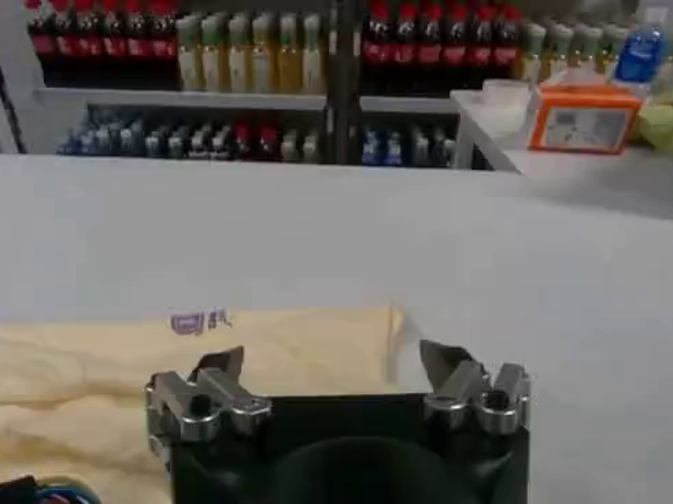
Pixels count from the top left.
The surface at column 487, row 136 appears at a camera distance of 841 millimetres.
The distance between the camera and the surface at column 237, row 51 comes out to 1302 millimetres.
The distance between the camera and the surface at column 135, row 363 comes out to 318 millimetres.
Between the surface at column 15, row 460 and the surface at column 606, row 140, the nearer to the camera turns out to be the surface at column 15, row 460.
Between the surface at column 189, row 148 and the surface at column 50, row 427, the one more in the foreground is the surface at column 50, row 427.
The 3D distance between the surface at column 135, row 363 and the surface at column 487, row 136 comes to 731 millimetres.
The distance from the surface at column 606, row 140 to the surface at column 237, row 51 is 995 millimetres.
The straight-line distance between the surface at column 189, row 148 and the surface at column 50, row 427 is 1284 millimetres.
